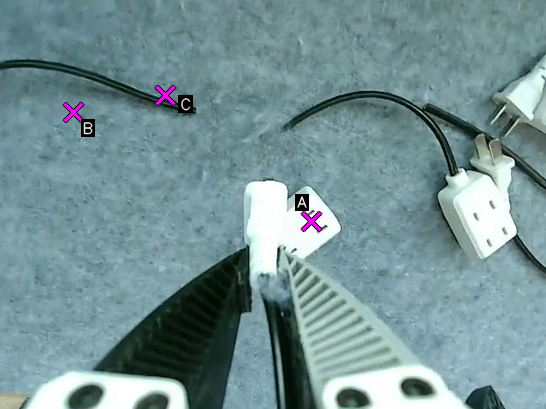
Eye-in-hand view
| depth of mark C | 21.6 cm. |
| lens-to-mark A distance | 22.7 cm. |
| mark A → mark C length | 10.5 cm. |
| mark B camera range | 21.2 cm. |
